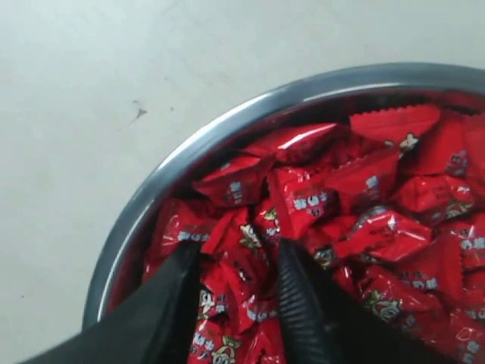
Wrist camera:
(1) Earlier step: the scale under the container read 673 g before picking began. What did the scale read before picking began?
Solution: The scale read 673 g before picking began.
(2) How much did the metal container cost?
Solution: I can't tell what the container cost from a photo.
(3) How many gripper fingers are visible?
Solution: Two gripper fingers are visible.
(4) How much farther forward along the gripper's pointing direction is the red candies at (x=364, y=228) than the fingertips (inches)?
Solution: 0.9
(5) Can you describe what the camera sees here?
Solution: A round metal container full of small items in shiny red wrappers sits on a pale surface. Two dark gripper fingers reach in from the bottom edge, in front of the wrapped items.
